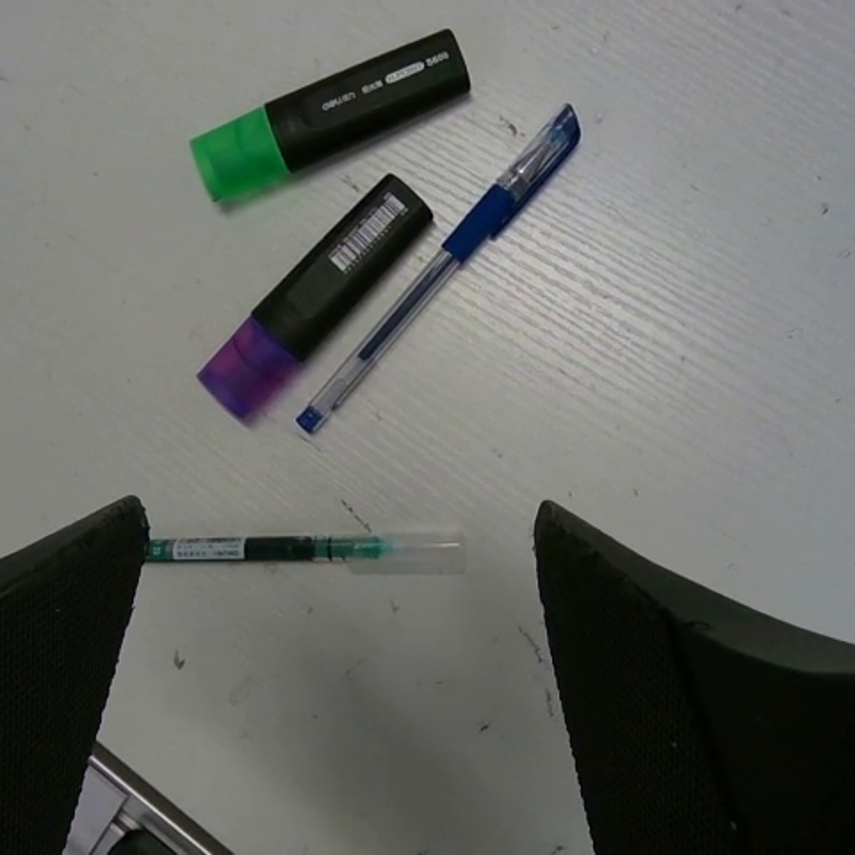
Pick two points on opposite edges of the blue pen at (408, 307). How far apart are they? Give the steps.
True size ≈ 14.7 cm
Edges: (303, 426), (576, 118)
Size in the image = √((576 − 303)² + (426 − 118)²) = 412 px
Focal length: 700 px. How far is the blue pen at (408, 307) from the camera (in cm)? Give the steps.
Depth = focal length × true size ÷ size in the image = 700 × 14.7 ÷ 412 = 25.0 cm
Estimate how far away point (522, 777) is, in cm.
25.6
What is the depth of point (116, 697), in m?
0.288
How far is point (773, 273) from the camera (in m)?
0.237
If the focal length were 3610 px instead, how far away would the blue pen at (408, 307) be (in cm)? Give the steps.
Depth = focal length × true size ÷ size in the image = 3610 × 14.7 ÷ 412 = 128.8 cm
